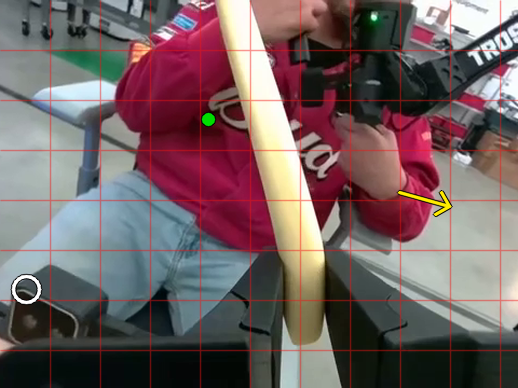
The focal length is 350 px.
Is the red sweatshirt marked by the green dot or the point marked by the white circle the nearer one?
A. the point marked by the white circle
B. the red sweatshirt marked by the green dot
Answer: A
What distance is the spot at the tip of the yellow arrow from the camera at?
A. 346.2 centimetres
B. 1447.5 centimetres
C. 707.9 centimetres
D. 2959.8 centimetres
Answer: A
